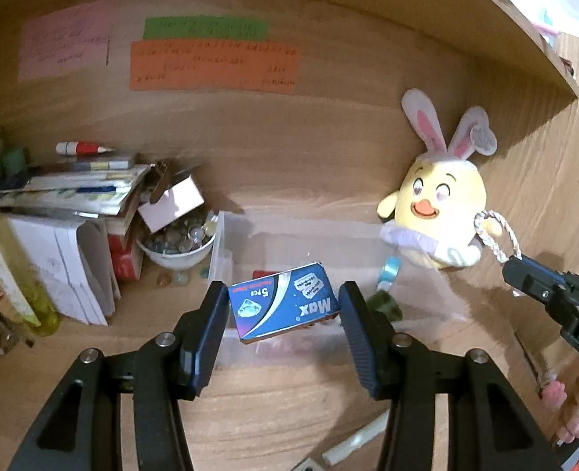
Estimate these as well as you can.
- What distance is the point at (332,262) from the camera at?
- 380 mm
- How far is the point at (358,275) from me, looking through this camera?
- 375 mm
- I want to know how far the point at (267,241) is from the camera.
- 344 mm
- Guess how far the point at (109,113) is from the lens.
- 253 mm
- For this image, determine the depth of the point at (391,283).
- 353 mm
